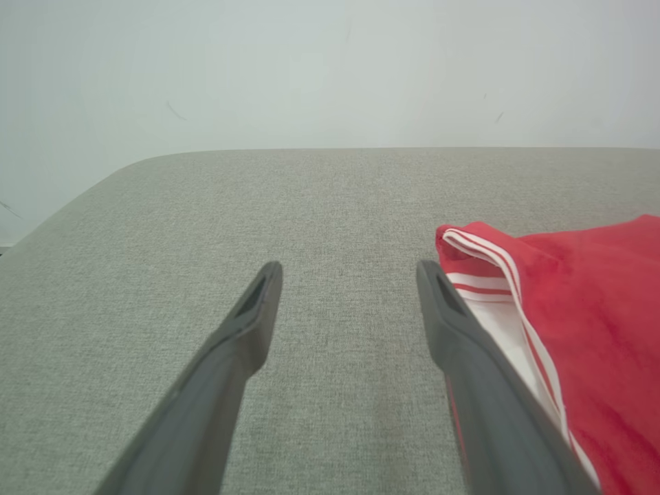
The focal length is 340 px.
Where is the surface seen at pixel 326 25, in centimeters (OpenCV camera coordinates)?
(-0.4, -35.9, 54.9)

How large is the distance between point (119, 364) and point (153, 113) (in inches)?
23.23

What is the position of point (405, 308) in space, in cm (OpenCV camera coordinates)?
(4.8, 3.8, 20.6)

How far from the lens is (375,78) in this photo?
1.924 feet

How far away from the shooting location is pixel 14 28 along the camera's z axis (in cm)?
56.9

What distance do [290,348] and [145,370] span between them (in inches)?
3.22

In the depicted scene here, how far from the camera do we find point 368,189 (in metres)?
0.332

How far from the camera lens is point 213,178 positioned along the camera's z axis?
0.385 m

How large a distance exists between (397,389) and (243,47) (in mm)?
605

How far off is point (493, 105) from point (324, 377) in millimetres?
603

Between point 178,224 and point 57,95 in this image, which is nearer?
point 178,224

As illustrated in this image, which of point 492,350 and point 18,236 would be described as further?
point 18,236

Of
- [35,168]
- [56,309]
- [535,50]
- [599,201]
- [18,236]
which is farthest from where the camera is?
[18,236]

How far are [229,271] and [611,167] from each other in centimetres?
42.8

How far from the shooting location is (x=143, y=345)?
7.88 inches

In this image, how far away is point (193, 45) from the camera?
1.897 feet

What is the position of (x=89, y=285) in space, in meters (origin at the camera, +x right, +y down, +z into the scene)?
(-0.175, 0.028, 0.248)

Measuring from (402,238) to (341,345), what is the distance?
0.107 metres

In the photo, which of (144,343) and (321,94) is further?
(321,94)

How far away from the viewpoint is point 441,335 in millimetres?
84

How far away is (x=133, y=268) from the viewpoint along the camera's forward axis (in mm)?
258

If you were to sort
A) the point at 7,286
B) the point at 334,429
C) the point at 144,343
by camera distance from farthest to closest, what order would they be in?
the point at 7,286, the point at 144,343, the point at 334,429

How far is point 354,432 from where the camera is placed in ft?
0.512
